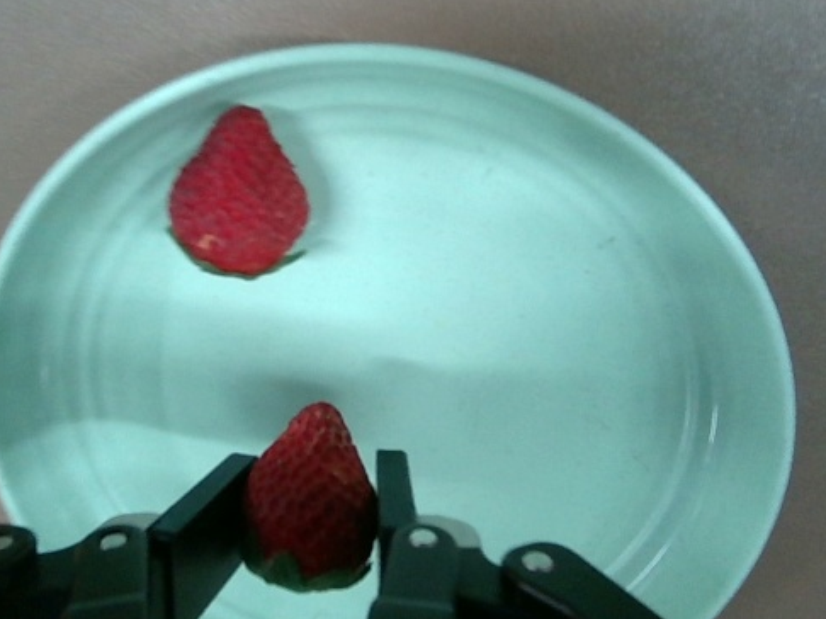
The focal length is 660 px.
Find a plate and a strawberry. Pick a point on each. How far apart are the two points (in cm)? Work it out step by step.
Plate: pixel (522, 305), depth ≈ 16.7 cm
Strawberry: pixel (238, 203), depth ≈ 13.8 cm
Difference in the image plane ≈ 7.1 cm
Depth difference = 16.7 - 13.8 = 2.9 cm
Total distance = sqrt(difference in the image plane^2 + depth difference^2) = sqrt(7.1^2 + 2.9^2) = 7.7 cm
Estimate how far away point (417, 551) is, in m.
0.11
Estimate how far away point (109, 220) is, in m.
0.16
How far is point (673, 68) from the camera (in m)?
0.15
